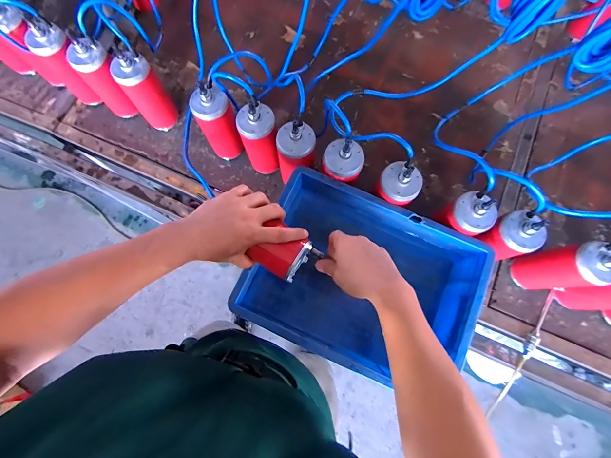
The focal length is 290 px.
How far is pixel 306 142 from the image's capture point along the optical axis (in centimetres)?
54.7

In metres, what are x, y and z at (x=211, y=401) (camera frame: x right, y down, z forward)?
(-0.096, 0.176, 0.298)

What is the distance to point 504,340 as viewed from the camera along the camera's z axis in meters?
1.044

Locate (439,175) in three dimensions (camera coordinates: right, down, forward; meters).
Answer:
(0.333, -0.134, 0.724)

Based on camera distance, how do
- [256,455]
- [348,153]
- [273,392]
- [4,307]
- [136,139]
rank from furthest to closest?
[136,139] > [348,153] > [273,392] > [4,307] > [256,455]

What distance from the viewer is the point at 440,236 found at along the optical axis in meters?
0.549

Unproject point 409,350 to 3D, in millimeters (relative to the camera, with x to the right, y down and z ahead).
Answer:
(117, 137, 327)

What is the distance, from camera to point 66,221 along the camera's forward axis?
1566 millimetres

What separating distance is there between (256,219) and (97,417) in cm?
27.6

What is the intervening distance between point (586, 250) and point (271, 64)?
0.839m

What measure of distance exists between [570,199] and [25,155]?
2045 millimetres

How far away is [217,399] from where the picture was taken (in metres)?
0.305

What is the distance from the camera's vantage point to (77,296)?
0.325 metres

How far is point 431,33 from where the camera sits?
805mm

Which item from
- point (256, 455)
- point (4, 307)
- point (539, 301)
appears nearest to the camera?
point (256, 455)

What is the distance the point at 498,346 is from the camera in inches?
24.45

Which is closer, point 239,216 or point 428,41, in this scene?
point 239,216

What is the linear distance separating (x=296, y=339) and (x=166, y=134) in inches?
23.49

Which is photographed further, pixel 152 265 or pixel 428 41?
pixel 428 41

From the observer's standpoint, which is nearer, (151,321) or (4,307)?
(4,307)

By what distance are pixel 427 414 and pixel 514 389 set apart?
4.585ft

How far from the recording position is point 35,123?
2.483 feet

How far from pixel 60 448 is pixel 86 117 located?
2.638ft
